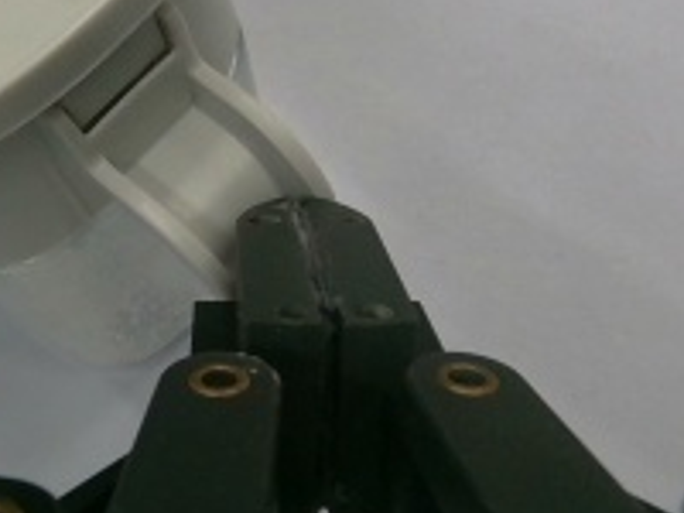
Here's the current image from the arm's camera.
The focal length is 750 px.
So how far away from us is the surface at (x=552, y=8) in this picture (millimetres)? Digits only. 214
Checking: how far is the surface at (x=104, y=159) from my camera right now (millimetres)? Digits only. 92
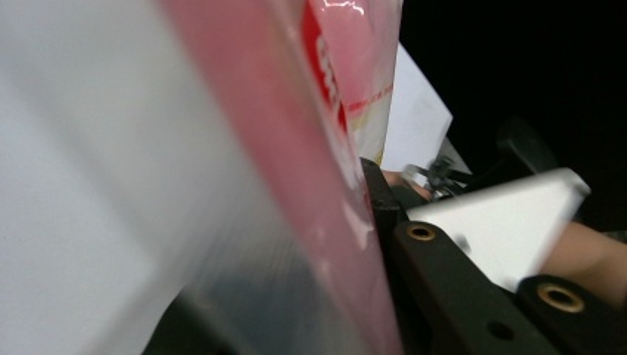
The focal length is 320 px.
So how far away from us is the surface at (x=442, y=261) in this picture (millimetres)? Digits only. 64
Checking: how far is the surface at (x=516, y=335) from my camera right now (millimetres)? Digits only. 46
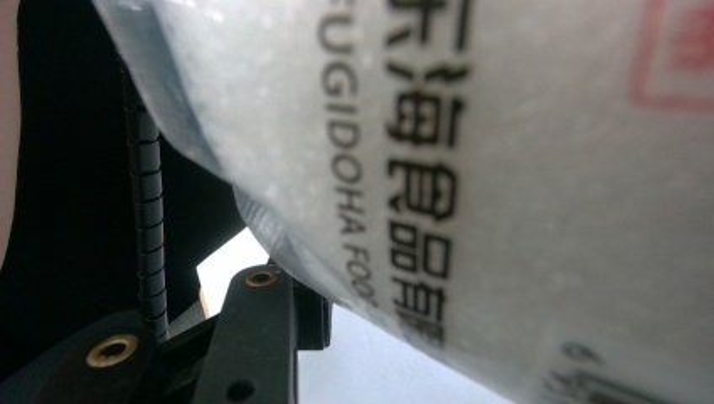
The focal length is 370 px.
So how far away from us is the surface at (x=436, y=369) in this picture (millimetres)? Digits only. 221
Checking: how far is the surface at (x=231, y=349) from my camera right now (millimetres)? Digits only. 67
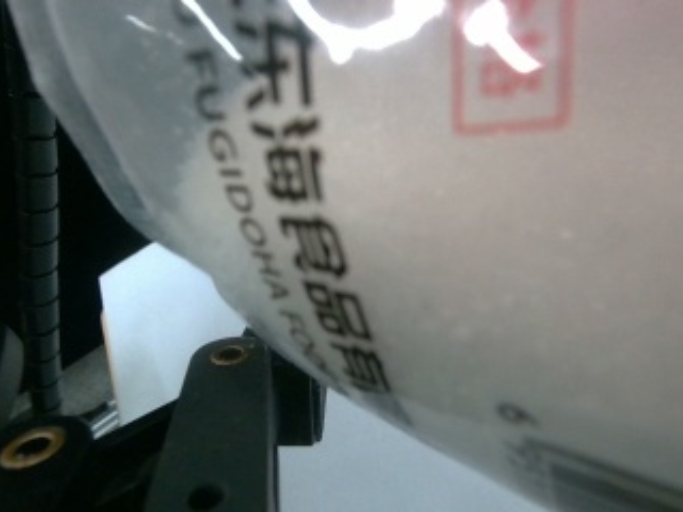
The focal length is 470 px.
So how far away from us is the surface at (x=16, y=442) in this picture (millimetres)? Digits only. 69
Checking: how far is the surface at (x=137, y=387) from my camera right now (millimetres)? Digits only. 285
